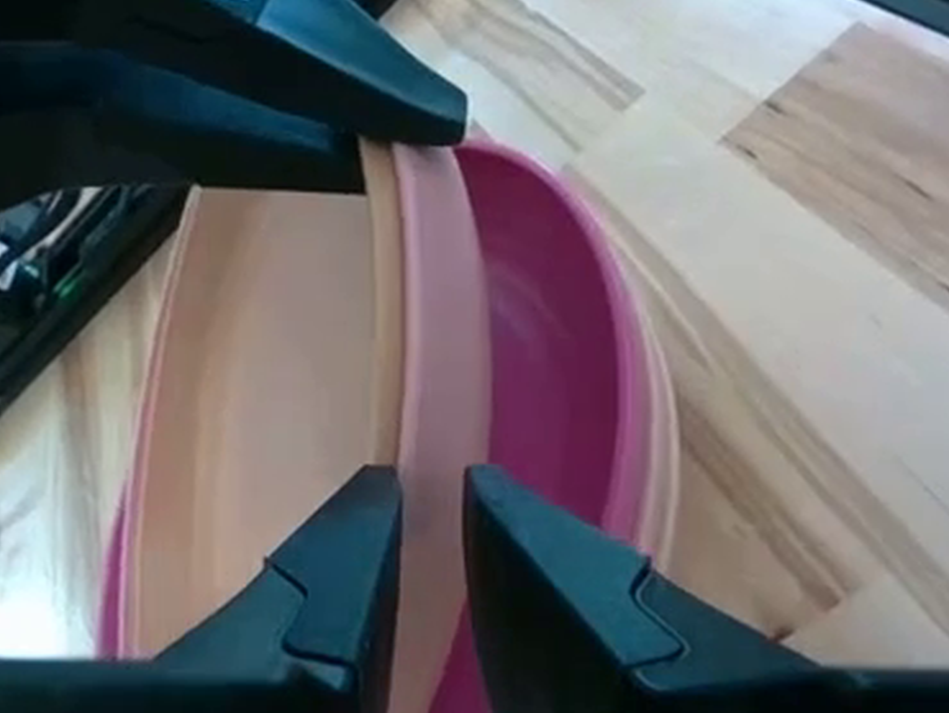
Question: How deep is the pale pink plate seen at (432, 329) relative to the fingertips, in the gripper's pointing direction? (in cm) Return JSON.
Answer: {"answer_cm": 1.6}

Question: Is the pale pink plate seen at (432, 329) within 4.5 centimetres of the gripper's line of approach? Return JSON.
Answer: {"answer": true}

